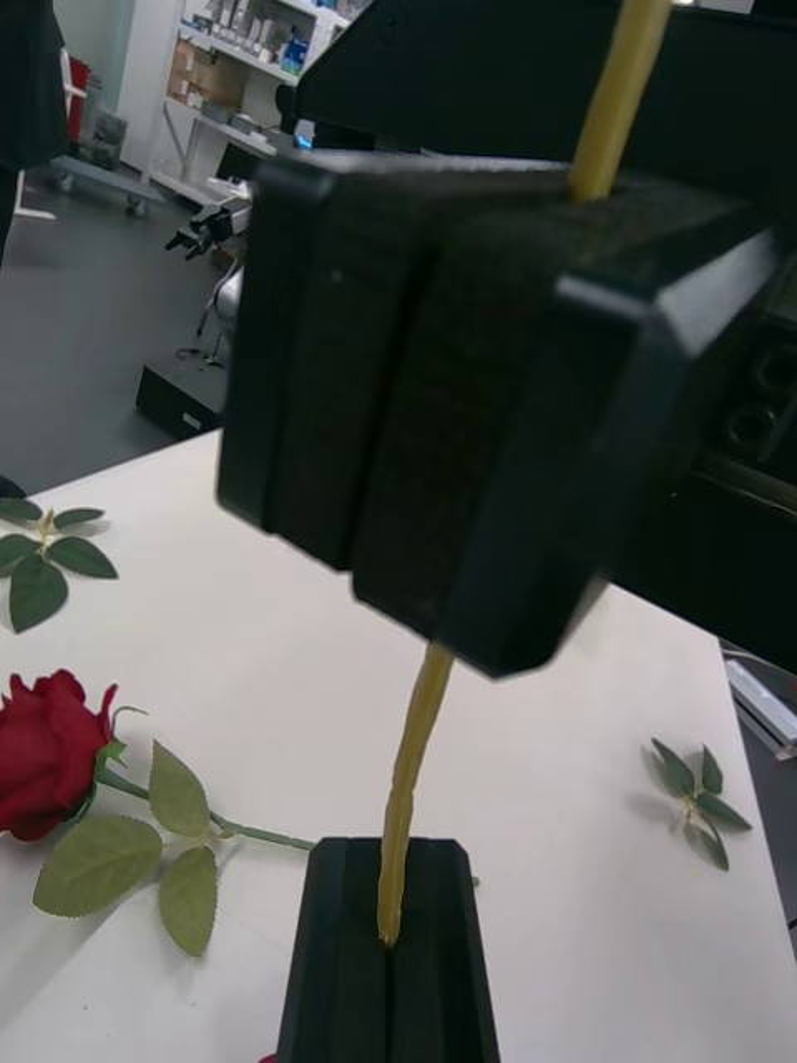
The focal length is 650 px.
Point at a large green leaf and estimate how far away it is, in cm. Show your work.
Location: (95, 861)
Opposite edges: (39, 906), (147, 824)
Size in the image = sqrt((147 - 39)^2 + (906 - 824)^2) = 136 px
Physical size ≈ 6.2 cm
Depth = focal length * physical size / size in the image = 650 * 6.2 / 136 = 29.6 cm
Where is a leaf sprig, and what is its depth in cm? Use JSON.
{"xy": [704, 814], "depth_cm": 58.0}
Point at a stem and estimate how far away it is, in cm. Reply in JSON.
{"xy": [107, 776], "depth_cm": 36.0}
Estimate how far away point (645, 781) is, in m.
0.59
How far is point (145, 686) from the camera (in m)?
0.45
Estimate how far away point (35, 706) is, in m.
0.34
